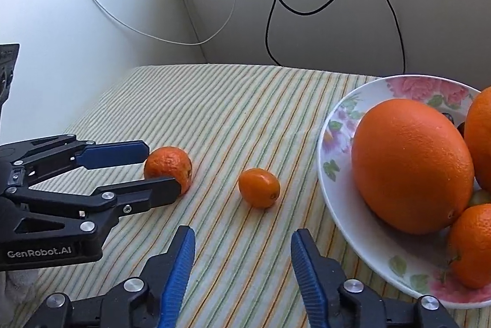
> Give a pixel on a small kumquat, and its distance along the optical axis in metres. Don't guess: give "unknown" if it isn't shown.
(259, 188), 0.17 m
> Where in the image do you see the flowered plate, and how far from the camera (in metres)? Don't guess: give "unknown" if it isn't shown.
(325, 152), 0.15 m
